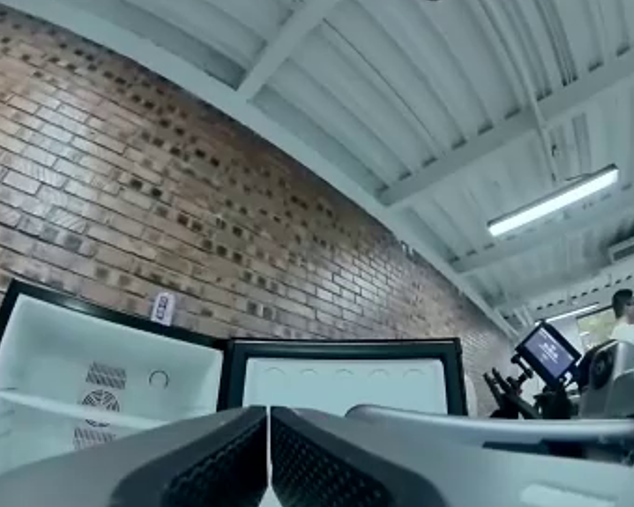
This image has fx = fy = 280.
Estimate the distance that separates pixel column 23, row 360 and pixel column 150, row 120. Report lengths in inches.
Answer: 40.4
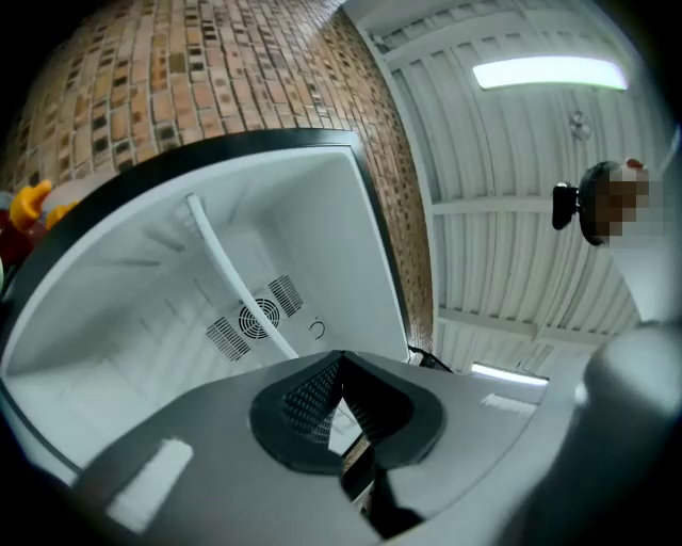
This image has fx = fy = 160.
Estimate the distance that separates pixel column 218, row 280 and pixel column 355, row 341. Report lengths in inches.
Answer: 12.2
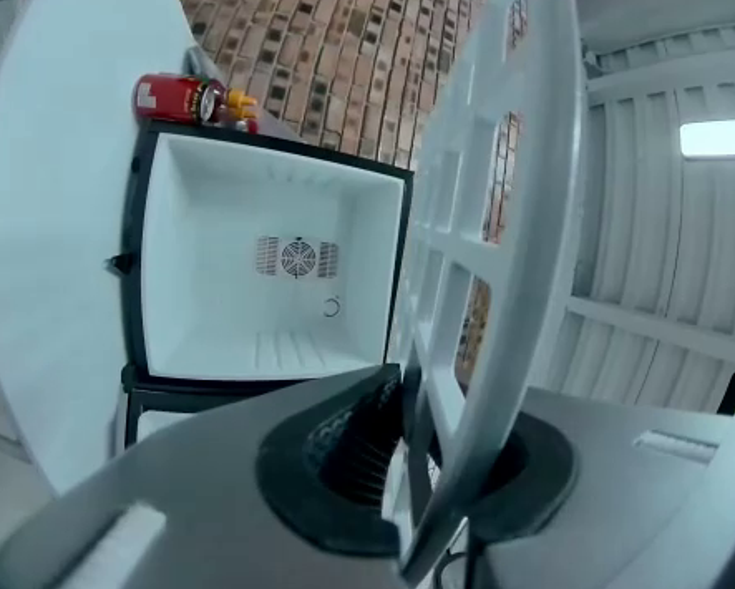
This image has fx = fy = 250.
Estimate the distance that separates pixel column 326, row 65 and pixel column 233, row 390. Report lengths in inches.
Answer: 33.9
